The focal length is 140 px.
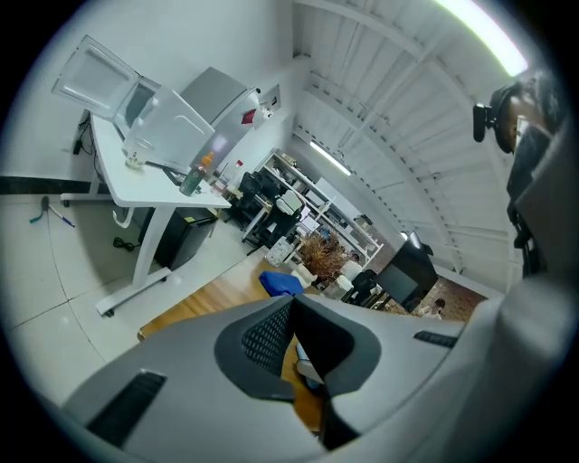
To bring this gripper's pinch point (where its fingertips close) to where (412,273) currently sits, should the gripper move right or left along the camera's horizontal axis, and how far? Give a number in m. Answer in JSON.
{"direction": "right", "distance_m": 1.706}

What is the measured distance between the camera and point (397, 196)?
276.7 centimetres

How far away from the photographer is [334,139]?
111.38 inches

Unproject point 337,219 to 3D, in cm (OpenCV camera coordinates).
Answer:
(136.4, -33.9, 381.1)

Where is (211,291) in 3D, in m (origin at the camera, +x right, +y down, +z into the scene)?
(-0.158, 0.121, 0.237)

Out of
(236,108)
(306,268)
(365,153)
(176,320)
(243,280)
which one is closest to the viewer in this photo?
(176,320)

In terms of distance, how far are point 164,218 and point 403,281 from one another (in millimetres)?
2489

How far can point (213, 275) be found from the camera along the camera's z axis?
4.180 ft

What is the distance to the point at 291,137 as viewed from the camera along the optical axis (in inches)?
139.19

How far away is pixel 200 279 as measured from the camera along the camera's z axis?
109.2 cm

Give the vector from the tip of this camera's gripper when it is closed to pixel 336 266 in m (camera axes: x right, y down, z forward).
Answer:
(0.182, 0.092, 0.425)

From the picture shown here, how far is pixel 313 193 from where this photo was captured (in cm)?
377.0

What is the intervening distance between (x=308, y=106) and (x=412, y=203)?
3.155 metres

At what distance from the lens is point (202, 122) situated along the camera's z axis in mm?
409

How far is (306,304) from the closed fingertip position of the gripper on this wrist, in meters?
0.021

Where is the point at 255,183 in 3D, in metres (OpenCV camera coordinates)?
(-0.661, -0.907, 2.458)

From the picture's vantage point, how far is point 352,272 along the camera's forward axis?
261.0 cm

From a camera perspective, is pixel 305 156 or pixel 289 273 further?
pixel 305 156

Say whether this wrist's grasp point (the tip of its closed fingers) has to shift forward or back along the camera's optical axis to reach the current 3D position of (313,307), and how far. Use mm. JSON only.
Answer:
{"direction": "back", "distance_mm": 25}

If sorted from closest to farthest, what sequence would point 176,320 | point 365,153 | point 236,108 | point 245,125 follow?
point 176,320
point 236,108
point 245,125
point 365,153

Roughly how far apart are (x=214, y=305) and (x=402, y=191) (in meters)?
3.646

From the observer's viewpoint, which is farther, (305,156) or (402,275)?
(305,156)

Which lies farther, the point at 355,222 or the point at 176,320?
the point at 355,222

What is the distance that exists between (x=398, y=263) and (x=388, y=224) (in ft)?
8.934

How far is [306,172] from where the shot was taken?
373.4 cm

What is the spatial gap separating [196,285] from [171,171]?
980 mm

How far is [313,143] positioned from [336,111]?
3.351ft
